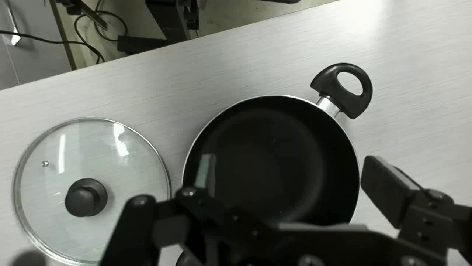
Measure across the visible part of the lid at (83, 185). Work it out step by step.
Real size ~ 24.8 cm
Endpoints: (28, 236), (140, 134)
Apparent size = sqrt((140 - 28)**2 + (236 - 134)**2) = 151 px
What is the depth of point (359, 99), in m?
0.359
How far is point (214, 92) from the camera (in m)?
0.455
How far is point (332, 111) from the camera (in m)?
0.366
